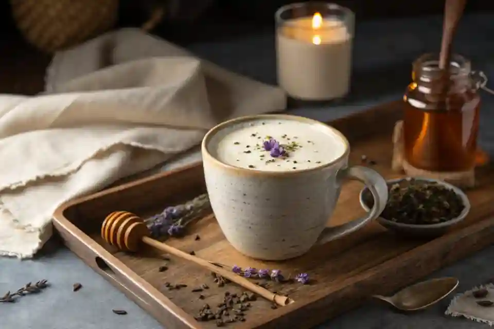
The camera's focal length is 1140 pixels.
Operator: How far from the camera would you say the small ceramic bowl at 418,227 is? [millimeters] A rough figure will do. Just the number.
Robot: 853
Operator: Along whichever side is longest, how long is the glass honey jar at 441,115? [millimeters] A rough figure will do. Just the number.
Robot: 97
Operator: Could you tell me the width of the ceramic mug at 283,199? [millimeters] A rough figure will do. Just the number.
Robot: 127
